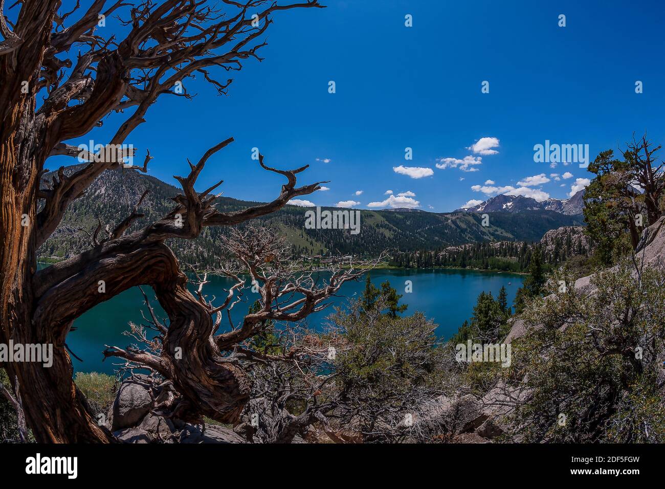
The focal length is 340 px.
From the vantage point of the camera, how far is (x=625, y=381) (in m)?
6.17

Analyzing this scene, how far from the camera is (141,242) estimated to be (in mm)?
3879

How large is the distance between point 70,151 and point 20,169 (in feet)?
4.90

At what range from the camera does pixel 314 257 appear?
6.38 m

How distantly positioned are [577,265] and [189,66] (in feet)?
158

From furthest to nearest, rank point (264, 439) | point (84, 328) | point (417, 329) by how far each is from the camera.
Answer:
1. point (84, 328)
2. point (417, 329)
3. point (264, 439)

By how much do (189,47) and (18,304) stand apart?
4.00 meters

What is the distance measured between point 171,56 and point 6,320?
415 centimetres

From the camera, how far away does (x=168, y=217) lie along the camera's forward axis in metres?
4.15

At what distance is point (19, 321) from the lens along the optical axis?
3379 millimetres

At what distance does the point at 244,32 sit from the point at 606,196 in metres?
23.1

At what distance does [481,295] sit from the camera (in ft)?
128

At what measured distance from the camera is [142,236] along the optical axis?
3.88 meters

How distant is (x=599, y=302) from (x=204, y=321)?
758cm

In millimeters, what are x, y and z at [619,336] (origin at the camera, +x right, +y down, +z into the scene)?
(5437, 1751, 6391)

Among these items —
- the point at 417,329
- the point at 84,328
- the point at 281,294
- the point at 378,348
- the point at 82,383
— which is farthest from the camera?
the point at 84,328

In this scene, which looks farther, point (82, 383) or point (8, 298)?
point (82, 383)

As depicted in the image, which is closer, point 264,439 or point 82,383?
point 264,439

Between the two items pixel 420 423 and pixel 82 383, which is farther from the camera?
pixel 82 383

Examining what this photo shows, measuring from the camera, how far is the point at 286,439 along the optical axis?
823 cm

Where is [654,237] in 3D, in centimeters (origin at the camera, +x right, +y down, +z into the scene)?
(1281, -30, 1343)

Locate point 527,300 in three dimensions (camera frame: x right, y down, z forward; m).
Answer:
(4.63, 1.33, 7.99)

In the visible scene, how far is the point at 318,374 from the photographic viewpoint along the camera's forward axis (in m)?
17.7
